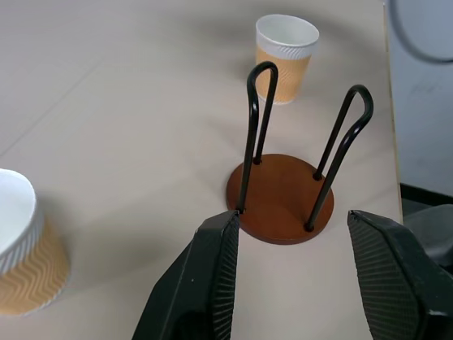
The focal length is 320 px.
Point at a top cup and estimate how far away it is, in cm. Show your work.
Pixel: (296, 48)
Edge pixels: (287, 15), (287, 102)
Span in the image = 102 - 15 = 87 px
Actual span ≈ 9.8 cm
Distance = focal length · actual span / span in the image = 320 · 9.8 / 87 = 36.0 cm
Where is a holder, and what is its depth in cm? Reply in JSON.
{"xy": [287, 209], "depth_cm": 29.6}
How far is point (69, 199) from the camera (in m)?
0.290
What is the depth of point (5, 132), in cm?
32.9
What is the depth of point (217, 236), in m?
0.077
